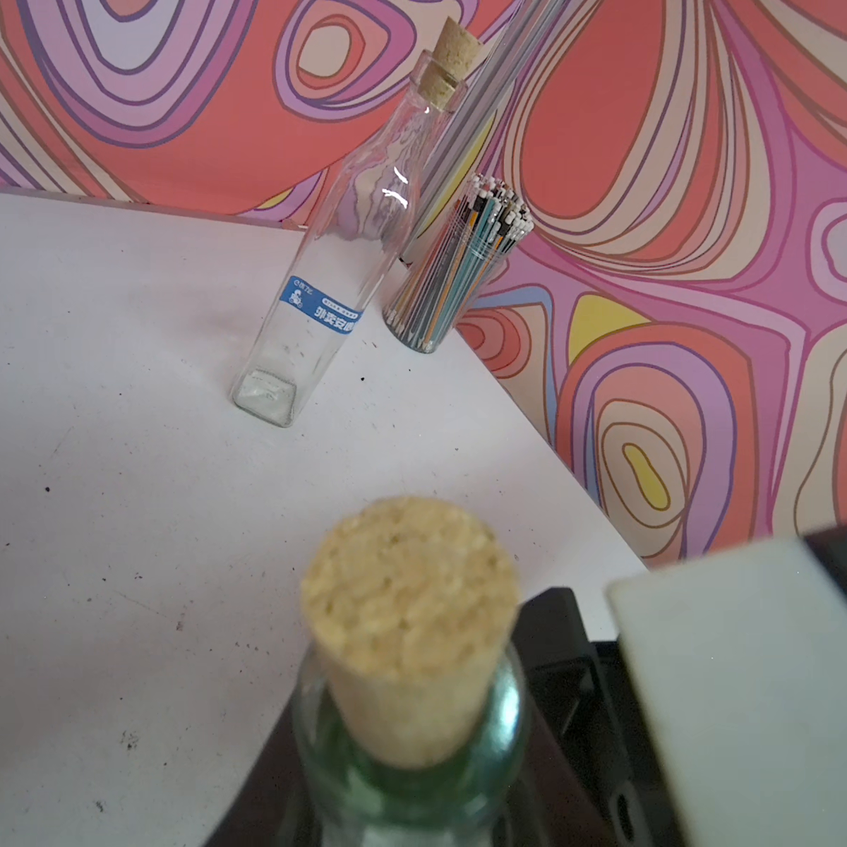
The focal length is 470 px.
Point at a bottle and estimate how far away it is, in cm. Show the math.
Pixel: (358, 233)
Edge pixels: (262, 418), (444, 66)
Span in the image = √((444 − 262)² + (418 − 66)²) = 396 px
Physical span ≈ 25.3 cm
Distance from the camera = focal length × physical span ÷ span in the image = 470 × 25.3 ÷ 396 = 30.0 cm
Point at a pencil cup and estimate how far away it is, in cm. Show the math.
Pixel: (443, 284)
Edge pixels: (399, 339), (482, 237)
Span in the image = √((482 − 399)² + (339 − 237)²) = 132 px
Physical span ≈ 14.7 cm
Distance from the camera = focal length × physical span ÷ span in the image = 470 × 14.7 ÷ 132 = 52.3 cm
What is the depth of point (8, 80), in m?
0.361
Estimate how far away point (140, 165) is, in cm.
46.7
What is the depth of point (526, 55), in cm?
64.3
